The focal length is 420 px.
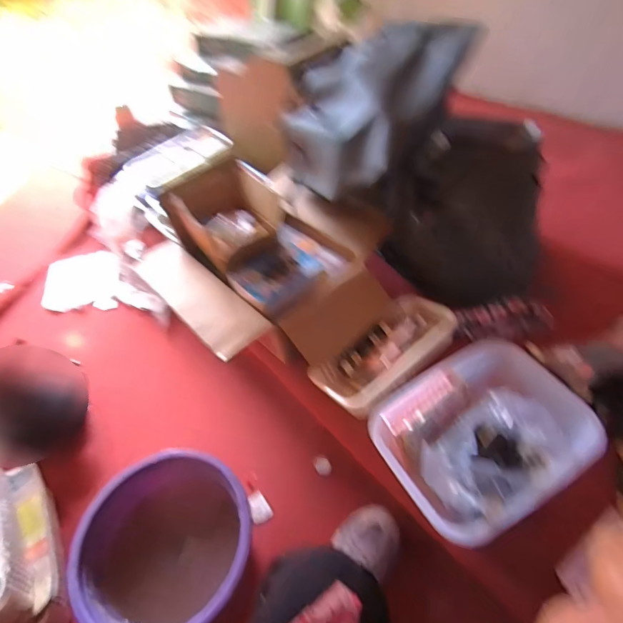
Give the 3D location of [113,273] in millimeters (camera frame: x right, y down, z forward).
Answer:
(-594, -115, 1258)

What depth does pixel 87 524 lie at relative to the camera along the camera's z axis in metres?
0.719

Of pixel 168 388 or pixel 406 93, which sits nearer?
pixel 406 93

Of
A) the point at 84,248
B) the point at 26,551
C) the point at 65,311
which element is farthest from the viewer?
the point at 84,248

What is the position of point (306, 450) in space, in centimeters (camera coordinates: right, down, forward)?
(-0.9, 28.0, 84.4)

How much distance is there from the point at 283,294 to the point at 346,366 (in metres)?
0.170

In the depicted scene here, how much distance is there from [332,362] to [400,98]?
18.92 inches

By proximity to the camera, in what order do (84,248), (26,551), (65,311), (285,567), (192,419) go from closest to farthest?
(285,567)
(26,551)
(192,419)
(65,311)
(84,248)

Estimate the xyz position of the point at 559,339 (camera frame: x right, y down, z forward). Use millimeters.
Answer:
(456, 52, 769)

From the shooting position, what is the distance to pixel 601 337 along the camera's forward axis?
0.739 meters

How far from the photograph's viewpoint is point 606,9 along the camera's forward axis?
1.353m

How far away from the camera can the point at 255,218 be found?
2.802ft

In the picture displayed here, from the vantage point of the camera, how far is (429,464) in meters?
0.562

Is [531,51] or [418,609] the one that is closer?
[418,609]

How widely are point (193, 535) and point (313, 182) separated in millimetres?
692

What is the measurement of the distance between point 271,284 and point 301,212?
239 millimetres

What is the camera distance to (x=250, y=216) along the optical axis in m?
0.859

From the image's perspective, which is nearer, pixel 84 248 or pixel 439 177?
pixel 439 177

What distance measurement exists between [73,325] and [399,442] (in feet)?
3.191

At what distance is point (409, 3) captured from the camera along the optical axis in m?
1.565

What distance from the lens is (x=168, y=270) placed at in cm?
84.0

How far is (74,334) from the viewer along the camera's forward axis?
3.733 ft

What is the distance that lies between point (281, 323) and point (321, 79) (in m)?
0.522
